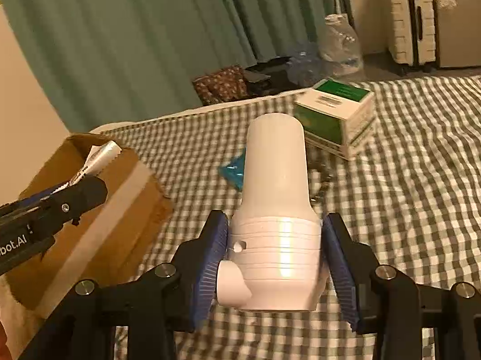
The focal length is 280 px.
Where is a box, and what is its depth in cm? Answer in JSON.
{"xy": [336, 114], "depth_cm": 35.1}
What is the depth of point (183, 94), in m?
1.424
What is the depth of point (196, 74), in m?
1.591
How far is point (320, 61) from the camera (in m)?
1.559
